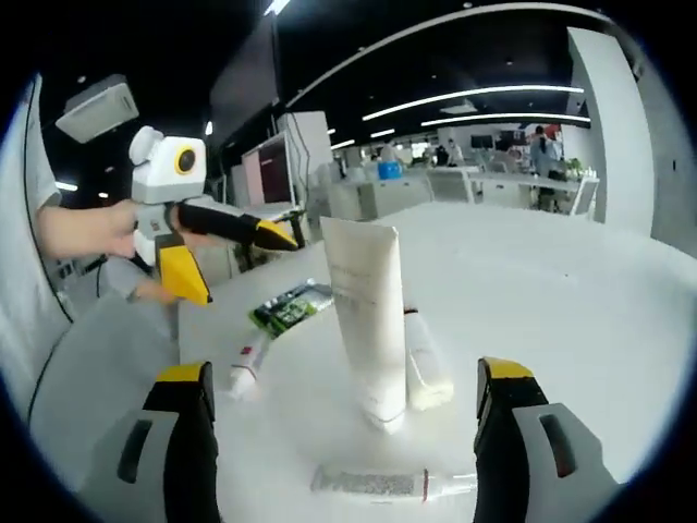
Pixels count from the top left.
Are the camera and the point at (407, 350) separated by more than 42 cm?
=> No
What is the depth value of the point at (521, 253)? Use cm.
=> 42.3
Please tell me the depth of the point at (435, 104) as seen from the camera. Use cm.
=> 393.8
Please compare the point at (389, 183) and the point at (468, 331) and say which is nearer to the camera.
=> point at (468, 331)
